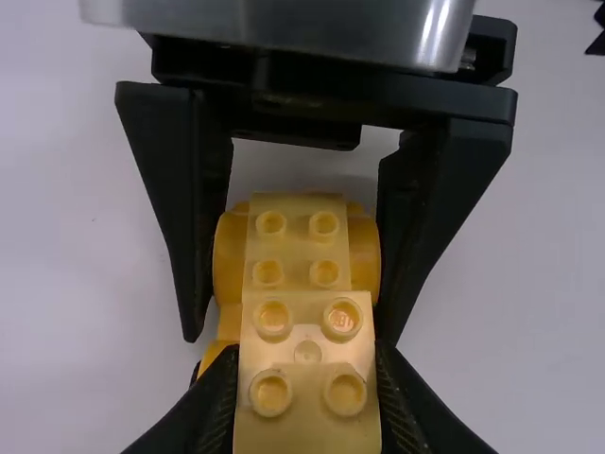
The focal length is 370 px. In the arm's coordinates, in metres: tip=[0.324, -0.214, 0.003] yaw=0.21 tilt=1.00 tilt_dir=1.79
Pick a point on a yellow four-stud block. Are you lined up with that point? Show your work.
Yellow four-stud block: at (307, 379)
Going straight down, the gripper lands at: (312, 364)
Gap right in the picture ≈ -0.001 m
Gap up in the picture ≈ -0.006 m
Picture right, in the arm's axes = (cos(yaw), sin(yaw)) = (cos(0.21), sin(0.21)) = (0.978, 0.208)
Picture up, in the arm's axes = (-sin(yaw), cos(yaw)) = (-0.208, 0.978)
Move = gap right · picture right + gap up · picture up = -0.001 · (0.978, 0.208) + (-0.006) · (-0.208, 0.978) = (0.000, -0.006) m
Target = tip + move = (0.324, -0.214) + (0.000, -0.006) = (0.324, -0.220) m
Distance to move = √(0.000² + (-0.006)²) = 0.006 m
Lined up (within 0.02 m)? 0.006 < 0.02, so yes
